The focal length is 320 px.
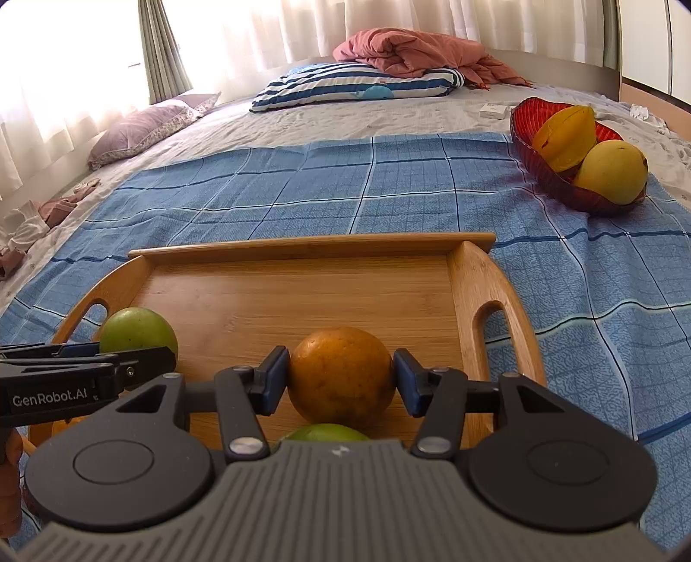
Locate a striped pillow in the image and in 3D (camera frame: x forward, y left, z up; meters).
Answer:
(354, 89), at (0.860, -0.040, 0.561)

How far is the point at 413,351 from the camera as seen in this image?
0.630 ft

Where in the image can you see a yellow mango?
(613,171)

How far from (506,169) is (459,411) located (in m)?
0.401

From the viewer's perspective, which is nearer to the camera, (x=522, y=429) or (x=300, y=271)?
(x=522, y=429)

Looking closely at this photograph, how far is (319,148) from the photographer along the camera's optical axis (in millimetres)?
496

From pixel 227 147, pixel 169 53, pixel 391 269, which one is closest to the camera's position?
pixel 391 269

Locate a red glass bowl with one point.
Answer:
(531, 160)

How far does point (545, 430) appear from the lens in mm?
54

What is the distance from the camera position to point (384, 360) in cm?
12.6

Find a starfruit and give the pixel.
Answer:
[564,138]

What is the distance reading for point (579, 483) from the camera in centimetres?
3.7

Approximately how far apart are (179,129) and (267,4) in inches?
28.75

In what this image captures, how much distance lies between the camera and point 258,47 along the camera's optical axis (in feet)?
4.027

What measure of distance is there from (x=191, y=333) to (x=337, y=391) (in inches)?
6.33

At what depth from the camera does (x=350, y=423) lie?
11.9 cm

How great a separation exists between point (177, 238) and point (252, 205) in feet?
0.335

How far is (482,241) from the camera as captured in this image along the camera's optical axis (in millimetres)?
242

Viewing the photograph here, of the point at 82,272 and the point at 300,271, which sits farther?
the point at 82,272

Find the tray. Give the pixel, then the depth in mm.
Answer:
[302, 277], 259 mm

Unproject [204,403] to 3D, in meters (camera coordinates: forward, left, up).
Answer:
(0.084, 0.041, -0.038)

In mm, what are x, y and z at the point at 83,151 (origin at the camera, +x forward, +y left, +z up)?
(977, 1113, 533)

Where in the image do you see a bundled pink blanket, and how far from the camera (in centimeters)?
(415, 50), 78.6 centimeters
